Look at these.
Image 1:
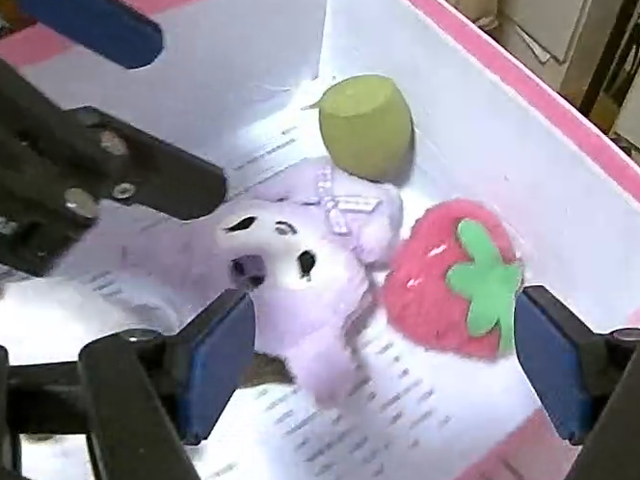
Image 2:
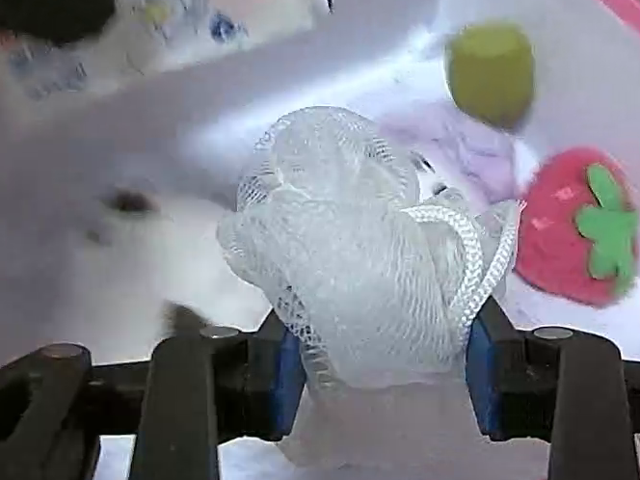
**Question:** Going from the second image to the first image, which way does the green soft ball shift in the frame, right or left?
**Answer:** left

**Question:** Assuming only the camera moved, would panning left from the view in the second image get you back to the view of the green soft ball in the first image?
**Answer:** no

